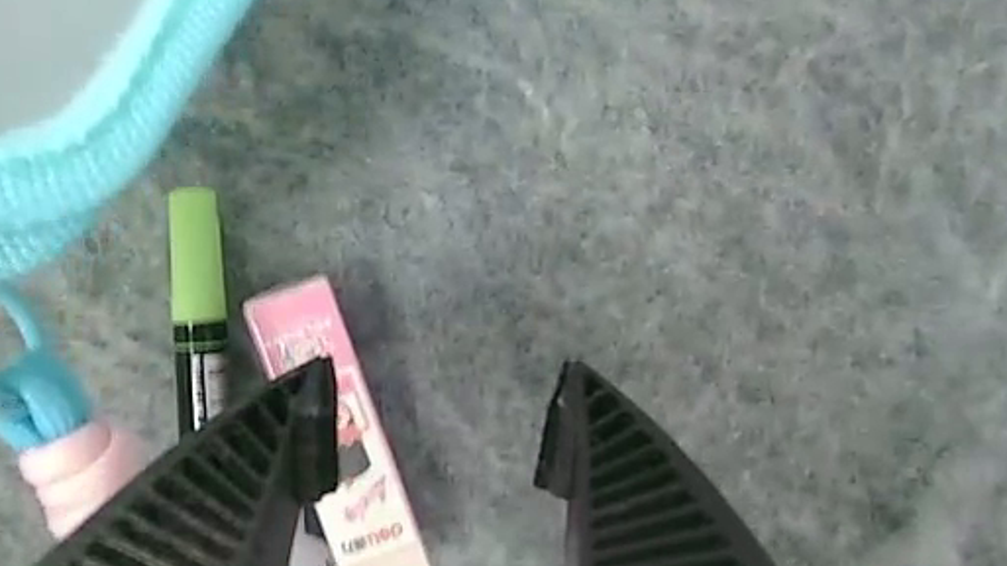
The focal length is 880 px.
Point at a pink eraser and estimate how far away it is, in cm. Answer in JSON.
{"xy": [293, 319], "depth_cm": 16.0}
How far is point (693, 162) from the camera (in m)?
0.182
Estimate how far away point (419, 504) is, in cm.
17.6
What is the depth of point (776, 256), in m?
0.182
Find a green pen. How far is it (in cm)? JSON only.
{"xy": [197, 283], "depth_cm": 16.7}
